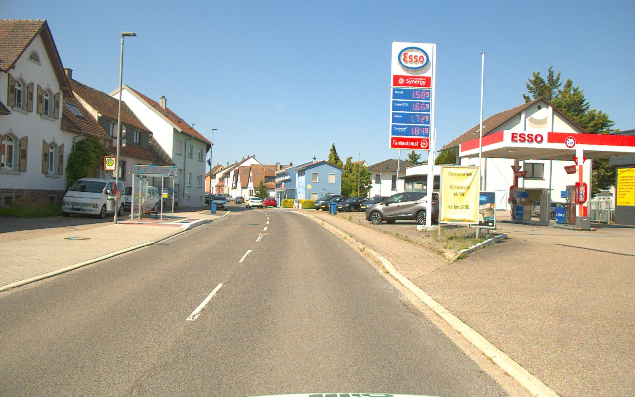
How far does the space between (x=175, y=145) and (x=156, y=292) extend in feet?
146

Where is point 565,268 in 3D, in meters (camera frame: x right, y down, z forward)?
(5.18, 1.48, 11.39)

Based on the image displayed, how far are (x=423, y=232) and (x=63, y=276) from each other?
13340mm

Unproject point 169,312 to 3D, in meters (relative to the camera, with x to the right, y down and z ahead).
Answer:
(-1.98, 1.45, 6.90)

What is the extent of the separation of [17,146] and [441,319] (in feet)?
84.6

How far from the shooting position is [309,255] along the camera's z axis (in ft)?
44.9

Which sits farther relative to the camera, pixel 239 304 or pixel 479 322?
pixel 239 304

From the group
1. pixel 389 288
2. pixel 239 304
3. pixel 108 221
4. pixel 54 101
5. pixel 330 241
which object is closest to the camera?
pixel 239 304

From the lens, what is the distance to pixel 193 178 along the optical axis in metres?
57.9

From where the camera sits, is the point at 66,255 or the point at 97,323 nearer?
the point at 97,323

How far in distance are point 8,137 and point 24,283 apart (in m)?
20.1

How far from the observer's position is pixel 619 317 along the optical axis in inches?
268

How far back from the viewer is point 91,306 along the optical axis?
23.9ft

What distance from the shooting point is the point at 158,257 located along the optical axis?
13.2 meters

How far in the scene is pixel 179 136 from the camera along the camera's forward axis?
5200cm

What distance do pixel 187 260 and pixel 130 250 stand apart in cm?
288

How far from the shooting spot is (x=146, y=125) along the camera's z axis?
164 feet

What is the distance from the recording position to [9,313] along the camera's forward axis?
6852 millimetres

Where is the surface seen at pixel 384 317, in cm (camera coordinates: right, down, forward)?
(78, 148, 677)

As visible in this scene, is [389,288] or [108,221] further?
[108,221]

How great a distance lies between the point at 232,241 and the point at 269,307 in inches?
428

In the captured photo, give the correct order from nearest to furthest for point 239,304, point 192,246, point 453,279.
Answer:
point 239,304 → point 453,279 → point 192,246

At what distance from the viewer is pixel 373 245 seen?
1558 centimetres
